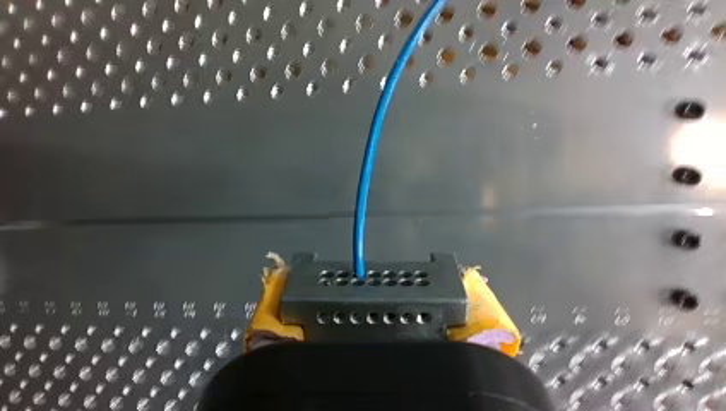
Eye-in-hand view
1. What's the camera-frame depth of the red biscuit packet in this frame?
I don't see the red biscuit packet anywhere in the frame.
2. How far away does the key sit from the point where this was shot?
I can't answer that: there isn't a key in the photo.
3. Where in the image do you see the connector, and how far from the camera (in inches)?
(377, 286), 4.8 inches
